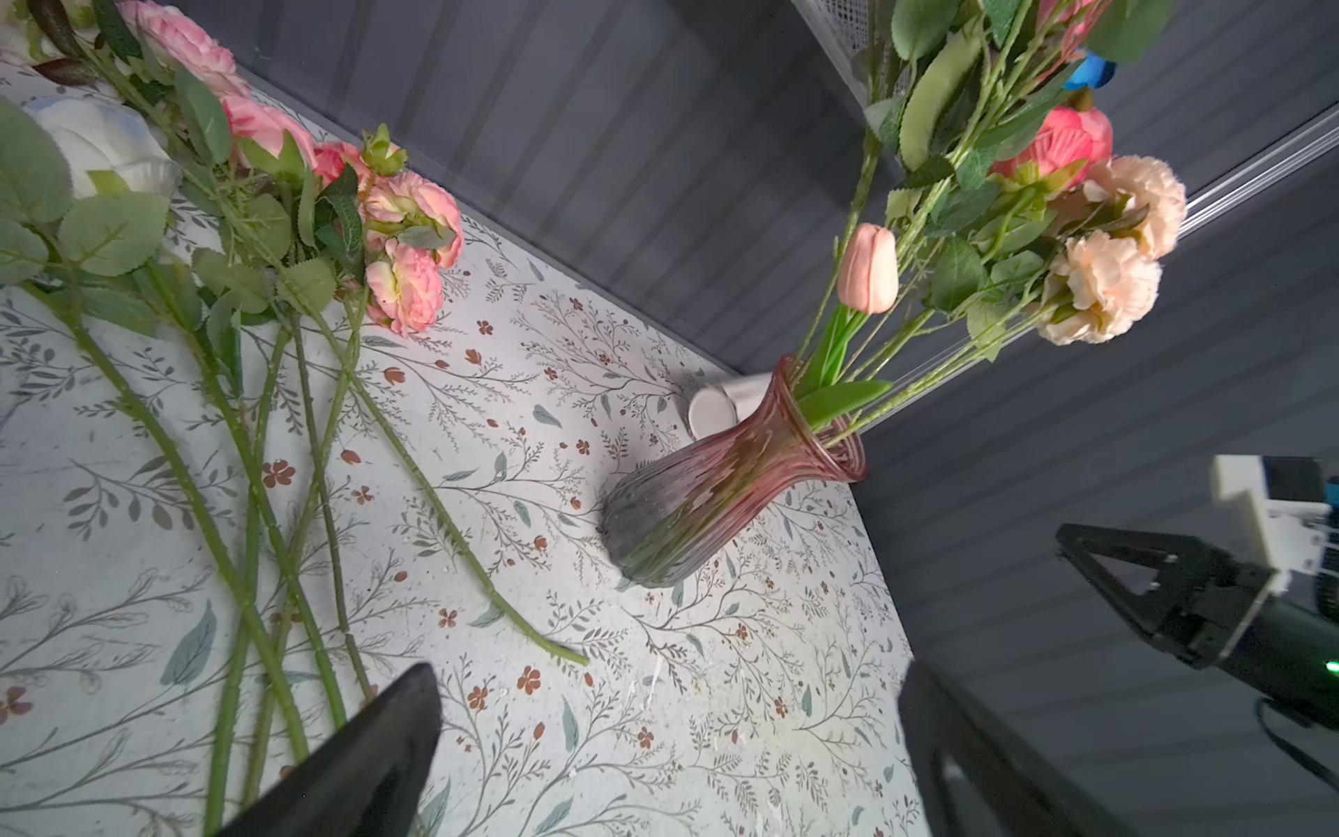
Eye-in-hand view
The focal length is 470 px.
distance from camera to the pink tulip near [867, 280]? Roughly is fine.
10 inches, roughly.
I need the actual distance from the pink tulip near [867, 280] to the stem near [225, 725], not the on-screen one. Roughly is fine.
It comes to 15 inches.
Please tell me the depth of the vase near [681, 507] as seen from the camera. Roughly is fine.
Depth: 14 inches.
